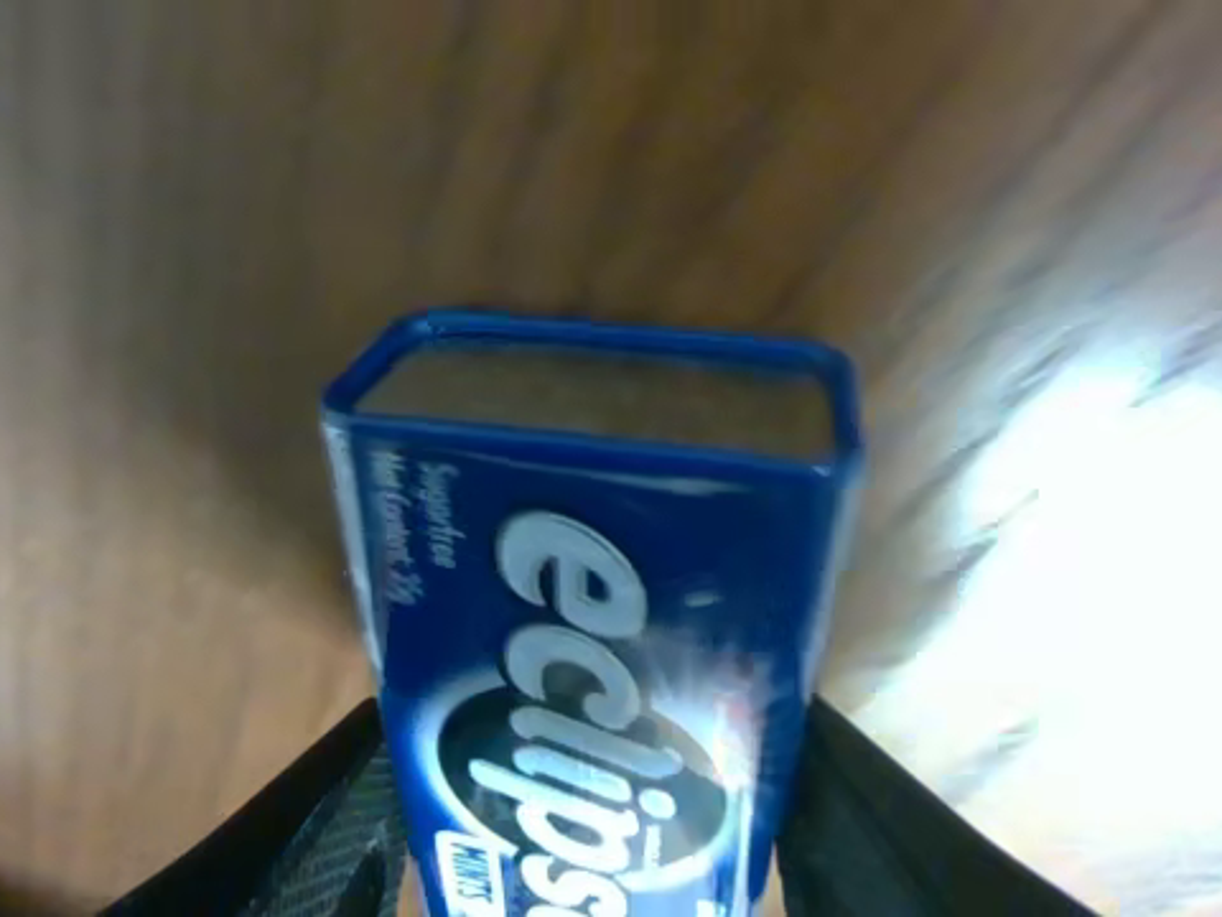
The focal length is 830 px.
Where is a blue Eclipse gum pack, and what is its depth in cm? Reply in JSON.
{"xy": [594, 469], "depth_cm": 6.0}
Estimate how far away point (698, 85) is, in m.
0.061
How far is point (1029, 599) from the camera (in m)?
0.080
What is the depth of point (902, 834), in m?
0.065
